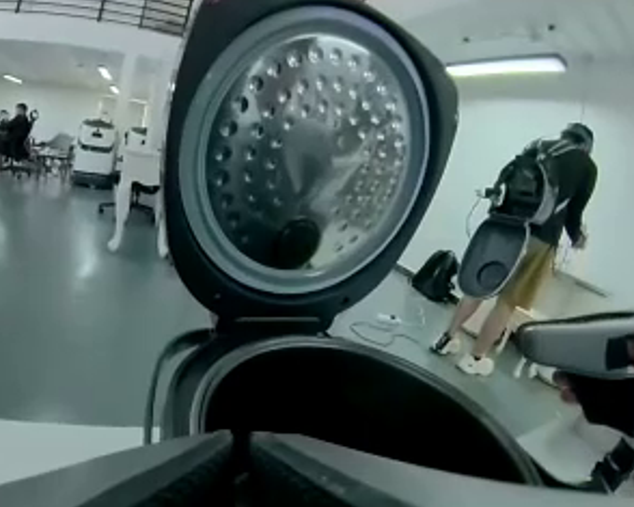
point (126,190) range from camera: 2.06 metres
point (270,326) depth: 0.29 metres
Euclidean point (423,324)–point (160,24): 5.68 metres
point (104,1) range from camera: 3.67 metres
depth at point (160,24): 4.31 metres
